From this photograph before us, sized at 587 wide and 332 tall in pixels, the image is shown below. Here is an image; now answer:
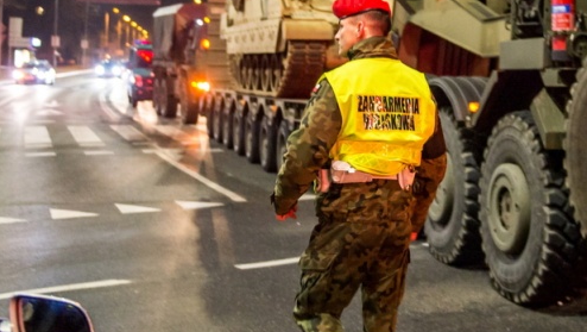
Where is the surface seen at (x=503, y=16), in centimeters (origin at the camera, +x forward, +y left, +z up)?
(827, -159, 114)

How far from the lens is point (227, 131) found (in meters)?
20.5

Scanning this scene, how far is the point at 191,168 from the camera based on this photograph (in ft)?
54.9

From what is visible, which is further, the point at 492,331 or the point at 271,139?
the point at 271,139

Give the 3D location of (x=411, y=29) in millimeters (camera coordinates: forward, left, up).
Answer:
(9936, -1068, 1237)

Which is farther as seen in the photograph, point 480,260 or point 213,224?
point 213,224

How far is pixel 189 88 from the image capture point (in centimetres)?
2659

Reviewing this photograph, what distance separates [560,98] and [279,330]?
2.37 meters

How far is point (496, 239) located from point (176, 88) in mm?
21846

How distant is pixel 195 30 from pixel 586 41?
19810mm

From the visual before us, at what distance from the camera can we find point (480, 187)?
823cm

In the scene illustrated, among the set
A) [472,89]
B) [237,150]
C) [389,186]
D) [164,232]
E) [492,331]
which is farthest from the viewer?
[237,150]

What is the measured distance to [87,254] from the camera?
9.53 meters

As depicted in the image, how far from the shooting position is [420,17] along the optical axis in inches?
376

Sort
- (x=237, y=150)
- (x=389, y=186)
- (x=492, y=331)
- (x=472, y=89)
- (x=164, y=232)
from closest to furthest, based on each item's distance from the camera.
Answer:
(x=389, y=186) < (x=492, y=331) < (x=472, y=89) < (x=164, y=232) < (x=237, y=150)

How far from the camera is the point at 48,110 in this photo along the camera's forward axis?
31739mm

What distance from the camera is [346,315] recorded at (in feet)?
23.9

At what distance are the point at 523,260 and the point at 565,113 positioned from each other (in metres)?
1.03

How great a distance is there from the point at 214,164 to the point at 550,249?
10851mm

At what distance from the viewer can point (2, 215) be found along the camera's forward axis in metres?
11.7

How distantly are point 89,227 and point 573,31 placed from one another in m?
5.71

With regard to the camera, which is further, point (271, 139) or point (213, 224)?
point (271, 139)

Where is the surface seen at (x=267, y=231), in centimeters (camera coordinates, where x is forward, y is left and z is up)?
(1080, 24, -63)
